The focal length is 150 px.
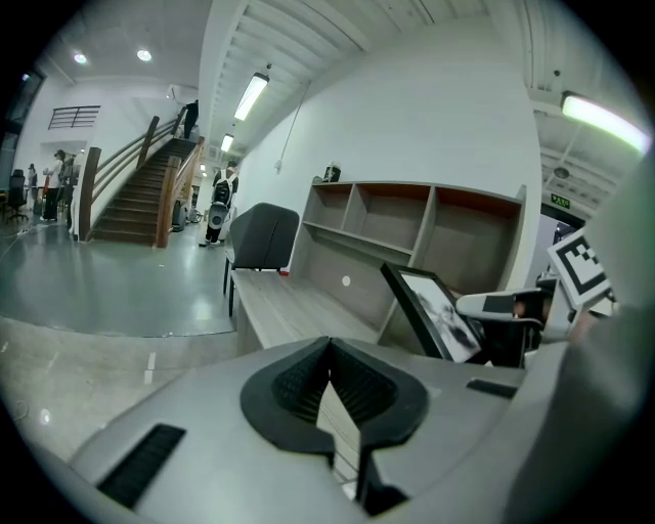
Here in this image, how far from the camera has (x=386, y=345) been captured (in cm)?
49.8

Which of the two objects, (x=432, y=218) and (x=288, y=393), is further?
(x=432, y=218)

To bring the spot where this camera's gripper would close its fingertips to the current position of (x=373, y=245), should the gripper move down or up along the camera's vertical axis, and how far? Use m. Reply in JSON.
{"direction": "up", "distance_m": 0.125}

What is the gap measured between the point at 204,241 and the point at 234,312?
226.6 cm

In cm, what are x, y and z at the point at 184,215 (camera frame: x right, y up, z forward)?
(-331.5, 109.1, 280.2)

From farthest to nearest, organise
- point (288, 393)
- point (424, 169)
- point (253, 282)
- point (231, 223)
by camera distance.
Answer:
1. point (231, 223)
2. point (253, 282)
3. point (424, 169)
4. point (288, 393)

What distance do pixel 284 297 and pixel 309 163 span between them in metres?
1.032

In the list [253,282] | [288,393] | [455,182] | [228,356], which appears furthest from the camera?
[228,356]

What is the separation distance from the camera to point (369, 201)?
26.35 inches

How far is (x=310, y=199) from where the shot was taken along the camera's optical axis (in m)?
0.822

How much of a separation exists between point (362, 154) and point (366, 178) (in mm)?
169

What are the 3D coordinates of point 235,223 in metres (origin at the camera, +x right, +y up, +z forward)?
(-0.509, 0.216, 0.789)

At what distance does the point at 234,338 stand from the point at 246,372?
1.091 m

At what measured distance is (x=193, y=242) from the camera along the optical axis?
2.366 meters

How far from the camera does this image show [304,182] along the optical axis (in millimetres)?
1122

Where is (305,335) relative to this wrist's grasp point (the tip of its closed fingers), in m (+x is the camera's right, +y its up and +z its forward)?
(-0.073, -0.178, 0.349)

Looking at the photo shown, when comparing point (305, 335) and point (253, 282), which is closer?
point (305, 335)

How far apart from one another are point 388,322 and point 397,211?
0.429 m

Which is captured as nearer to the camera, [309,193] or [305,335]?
[305,335]

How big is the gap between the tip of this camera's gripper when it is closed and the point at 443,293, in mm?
178

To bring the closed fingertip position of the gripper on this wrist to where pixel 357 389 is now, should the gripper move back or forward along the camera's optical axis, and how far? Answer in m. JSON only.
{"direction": "back", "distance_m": 0.035}

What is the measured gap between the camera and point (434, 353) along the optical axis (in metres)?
0.110

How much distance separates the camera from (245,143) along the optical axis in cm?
323.9

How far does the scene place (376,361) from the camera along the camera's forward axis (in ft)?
0.239

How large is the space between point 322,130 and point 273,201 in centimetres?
85.9

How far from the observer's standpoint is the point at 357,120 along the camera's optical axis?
0.750 meters

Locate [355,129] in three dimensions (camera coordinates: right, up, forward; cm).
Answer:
(17.7, 80.2, 76.0)
